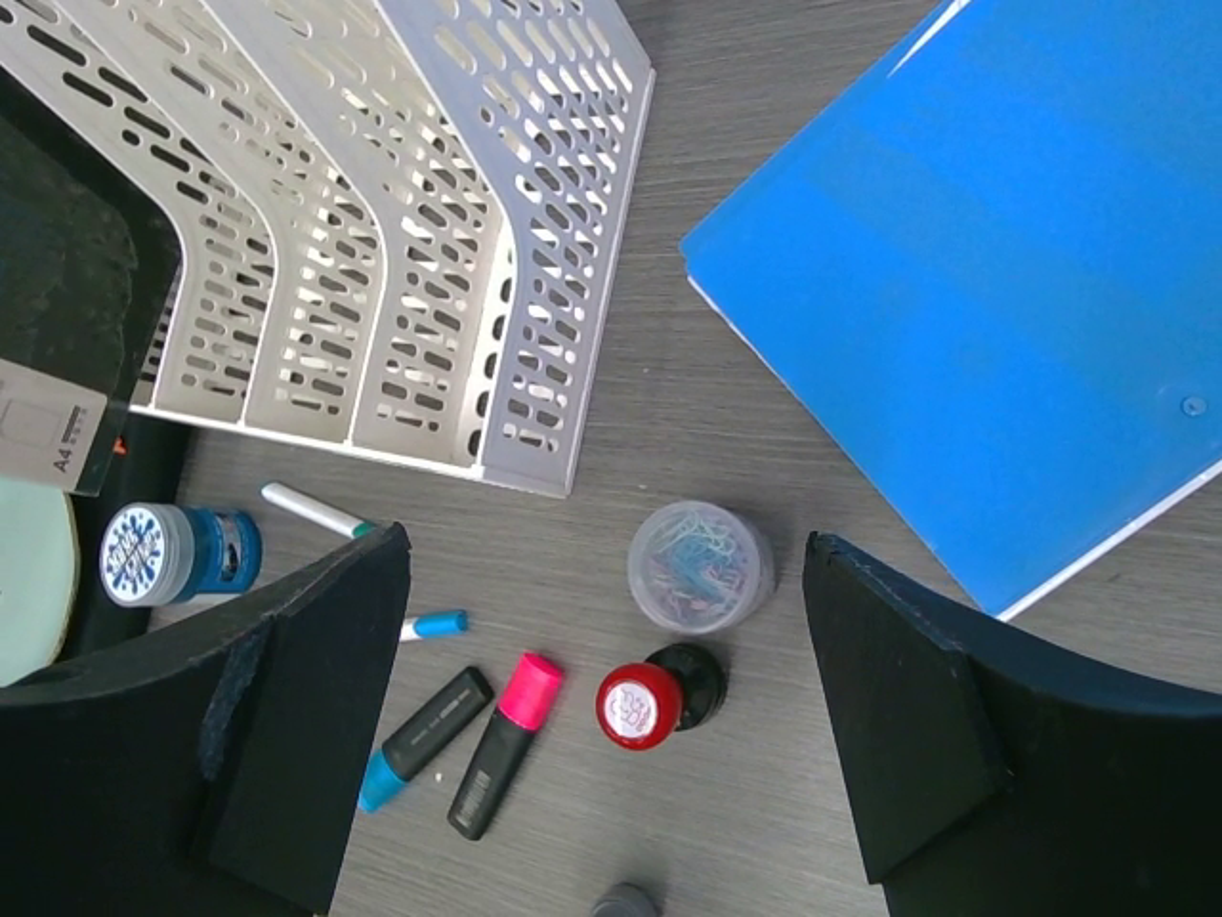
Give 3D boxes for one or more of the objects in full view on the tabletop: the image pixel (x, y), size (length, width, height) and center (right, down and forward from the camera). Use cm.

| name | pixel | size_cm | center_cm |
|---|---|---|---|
| red and black bottle | [680, 686] | [3.6, 3.6, 7.5] | [2.7, 10.7, 34.3] |

